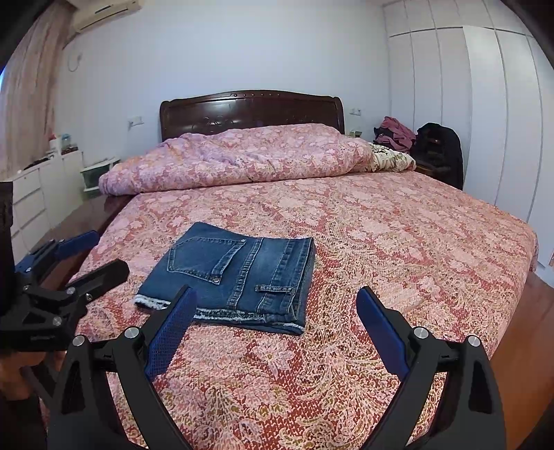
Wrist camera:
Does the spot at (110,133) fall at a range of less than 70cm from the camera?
Nope.

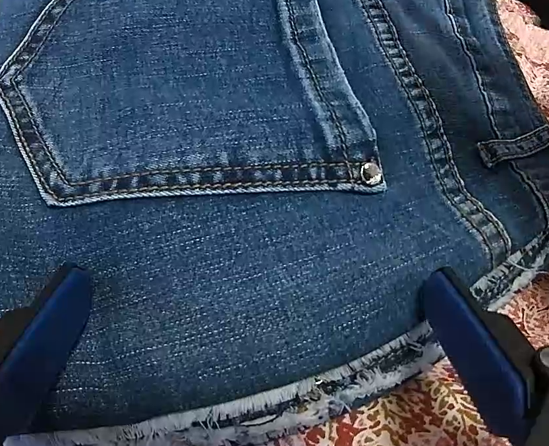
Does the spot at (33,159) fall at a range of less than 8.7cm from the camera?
Nope.

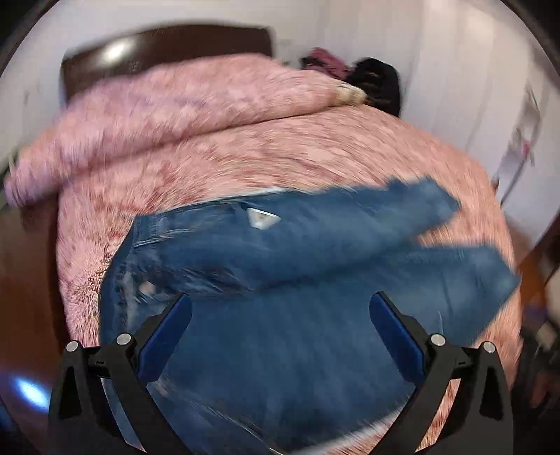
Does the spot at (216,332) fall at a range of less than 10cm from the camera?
Nope.

